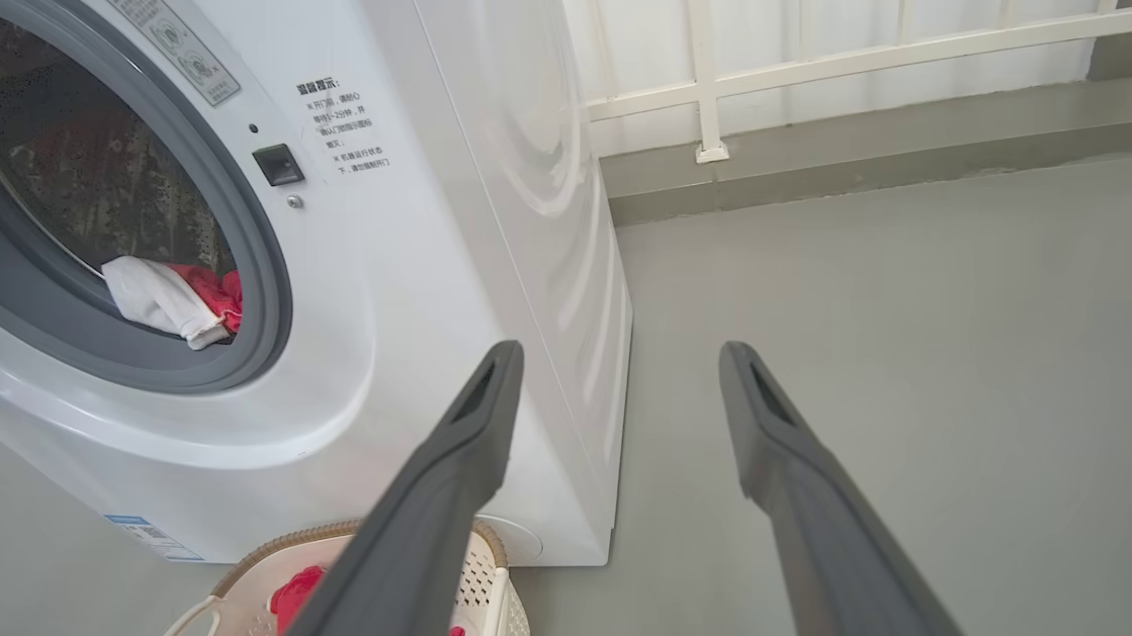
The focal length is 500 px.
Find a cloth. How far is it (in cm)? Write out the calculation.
Location: (158, 302)
Opposite edges: (152, 327), (177, 273)
Size in the image = sqrt((177 - 152)^2 + (327 - 273)^2) = 60 px
Physical size ≈ 5.6 cm
Distance = focal length * physical size / size in the image = 500 * 5.6 / 60 = 46.7 cm
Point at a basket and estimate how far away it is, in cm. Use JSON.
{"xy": [257, 582], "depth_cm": 45.6}
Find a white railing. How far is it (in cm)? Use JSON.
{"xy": [634, 100], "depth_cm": 103.1}
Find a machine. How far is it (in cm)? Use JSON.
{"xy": [270, 90], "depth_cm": 23.7}
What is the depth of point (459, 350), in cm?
32.9
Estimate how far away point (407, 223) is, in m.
0.274
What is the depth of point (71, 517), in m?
0.740
